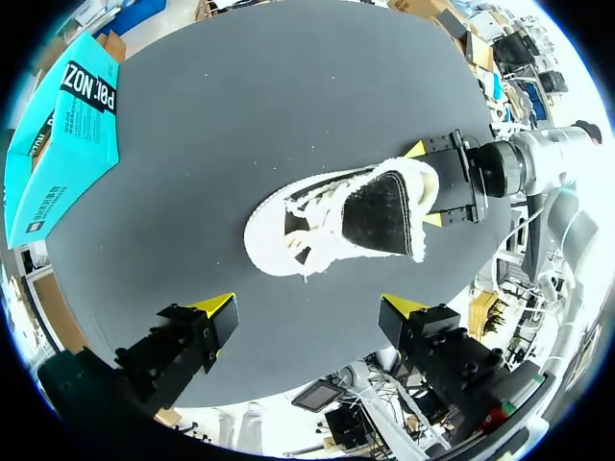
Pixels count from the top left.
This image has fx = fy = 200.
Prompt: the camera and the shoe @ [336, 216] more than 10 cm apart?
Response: Yes.

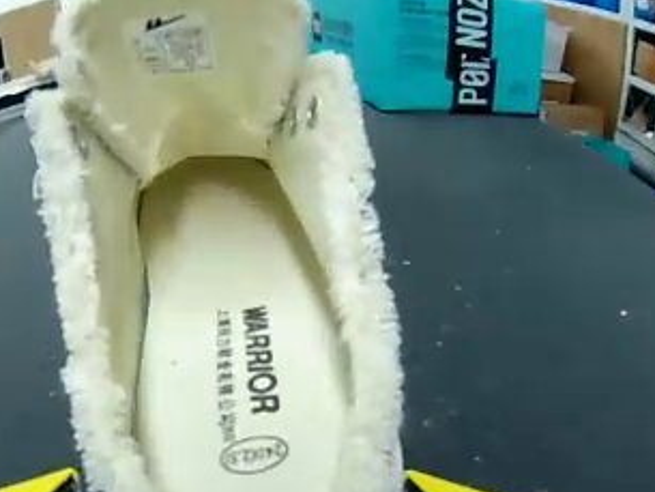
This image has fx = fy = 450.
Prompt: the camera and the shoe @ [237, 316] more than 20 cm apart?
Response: No.

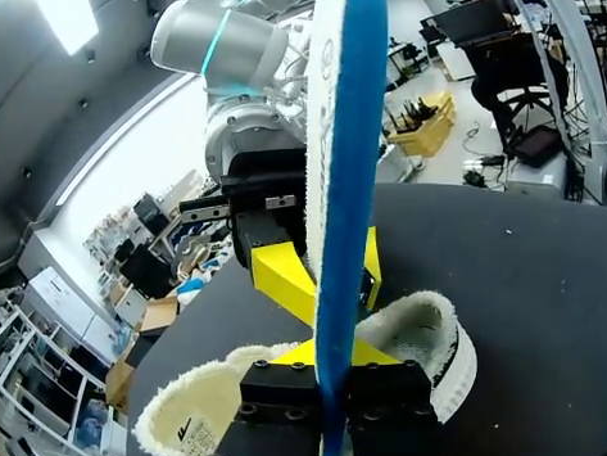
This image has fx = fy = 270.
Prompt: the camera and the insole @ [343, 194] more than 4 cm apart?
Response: Yes.

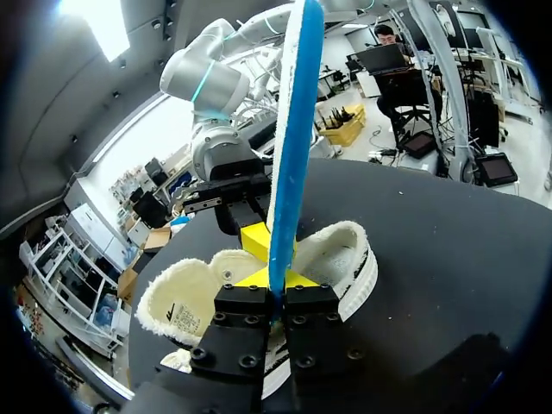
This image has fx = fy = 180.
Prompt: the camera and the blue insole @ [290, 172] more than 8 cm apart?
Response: No.

